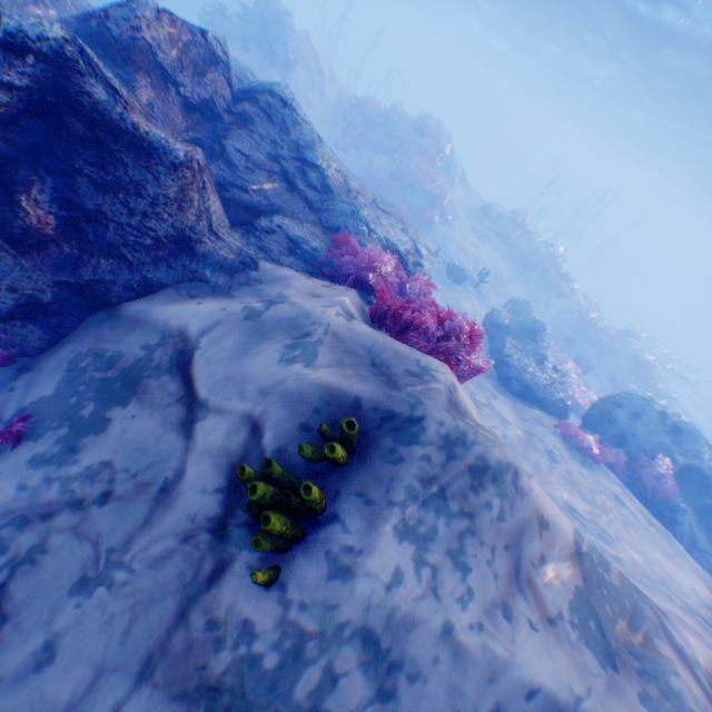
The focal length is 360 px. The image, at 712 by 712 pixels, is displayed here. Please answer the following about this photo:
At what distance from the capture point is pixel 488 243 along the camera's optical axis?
70.8ft

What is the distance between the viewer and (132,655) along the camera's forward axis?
2664 millimetres

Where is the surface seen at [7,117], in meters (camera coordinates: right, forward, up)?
(-3.24, 3.30, 2.22)

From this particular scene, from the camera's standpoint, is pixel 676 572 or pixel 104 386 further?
pixel 676 572

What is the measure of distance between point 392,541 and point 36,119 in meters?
5.17

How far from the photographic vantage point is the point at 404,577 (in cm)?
260

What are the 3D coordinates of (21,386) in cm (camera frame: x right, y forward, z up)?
(-380, 405, -35)

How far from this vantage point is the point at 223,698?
2.52 m

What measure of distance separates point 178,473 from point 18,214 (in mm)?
3171

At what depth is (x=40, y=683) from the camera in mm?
2666

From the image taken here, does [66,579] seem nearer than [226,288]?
Yes

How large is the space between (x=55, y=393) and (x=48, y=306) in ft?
3.59

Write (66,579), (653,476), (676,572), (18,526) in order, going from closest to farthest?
(66,579) < (18,526) < (676,572) < (653,476)

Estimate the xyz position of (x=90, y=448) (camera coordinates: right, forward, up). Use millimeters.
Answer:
(-2553, 3426, -894)

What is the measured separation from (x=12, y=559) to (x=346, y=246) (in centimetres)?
540

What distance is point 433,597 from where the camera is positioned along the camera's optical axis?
259 centimetres

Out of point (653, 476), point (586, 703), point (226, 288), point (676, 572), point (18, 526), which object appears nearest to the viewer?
point (586, 703)

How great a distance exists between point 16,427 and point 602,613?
577 cm

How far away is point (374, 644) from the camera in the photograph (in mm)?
2508

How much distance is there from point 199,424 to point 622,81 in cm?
3650

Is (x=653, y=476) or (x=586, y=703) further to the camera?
(x=653, y=476)

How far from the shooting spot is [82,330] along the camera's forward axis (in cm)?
440

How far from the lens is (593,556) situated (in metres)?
3.39
